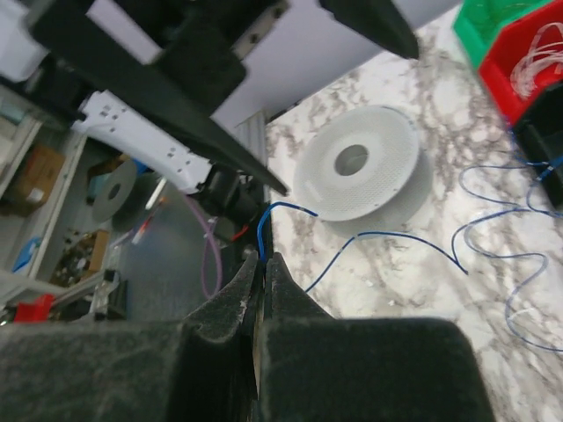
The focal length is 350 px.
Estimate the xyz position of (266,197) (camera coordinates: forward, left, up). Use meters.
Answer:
(0.672, 0.034, 0.031)

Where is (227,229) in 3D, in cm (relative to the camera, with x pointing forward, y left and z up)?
(70.3, 11.6, -3.2)

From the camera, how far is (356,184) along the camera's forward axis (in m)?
0.478

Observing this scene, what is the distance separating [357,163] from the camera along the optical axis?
51.3 cm

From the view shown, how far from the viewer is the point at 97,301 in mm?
872

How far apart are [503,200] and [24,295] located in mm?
2196

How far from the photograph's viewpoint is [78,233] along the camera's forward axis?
2.271 metres

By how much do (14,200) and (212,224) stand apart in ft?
6.751

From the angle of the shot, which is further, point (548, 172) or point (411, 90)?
point (411, 90)

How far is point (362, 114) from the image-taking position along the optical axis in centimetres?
53.2

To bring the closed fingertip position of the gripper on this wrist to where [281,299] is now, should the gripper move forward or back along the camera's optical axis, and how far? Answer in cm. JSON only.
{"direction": "back", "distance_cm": 5.8}

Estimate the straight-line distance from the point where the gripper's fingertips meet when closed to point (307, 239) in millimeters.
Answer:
427

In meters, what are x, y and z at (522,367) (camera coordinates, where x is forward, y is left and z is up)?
(0.337, -0.236, -0.153)

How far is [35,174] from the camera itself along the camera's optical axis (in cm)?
217.8

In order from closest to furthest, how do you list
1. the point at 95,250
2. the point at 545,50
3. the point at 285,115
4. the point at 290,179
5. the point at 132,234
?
the point at 545,50 → the point at 290,179 → the point at 285,115 → the point at 132,234 → the point at 95,250

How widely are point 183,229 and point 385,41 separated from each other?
27.92 inches

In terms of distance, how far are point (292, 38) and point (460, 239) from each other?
0.514 m

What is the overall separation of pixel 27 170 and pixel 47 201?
22.0cm

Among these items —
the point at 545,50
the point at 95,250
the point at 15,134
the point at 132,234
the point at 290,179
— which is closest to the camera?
the point at 545,50

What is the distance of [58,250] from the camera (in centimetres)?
225.6

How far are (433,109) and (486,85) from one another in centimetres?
8.4

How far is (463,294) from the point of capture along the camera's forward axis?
398 mm

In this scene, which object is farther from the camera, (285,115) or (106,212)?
(106,212)

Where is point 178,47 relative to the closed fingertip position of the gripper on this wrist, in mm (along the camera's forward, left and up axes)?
(22, 47, 103)

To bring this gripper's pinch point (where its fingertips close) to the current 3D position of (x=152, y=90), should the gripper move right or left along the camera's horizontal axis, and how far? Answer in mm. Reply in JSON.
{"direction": "left", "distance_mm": 51}

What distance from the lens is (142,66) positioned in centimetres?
14.5
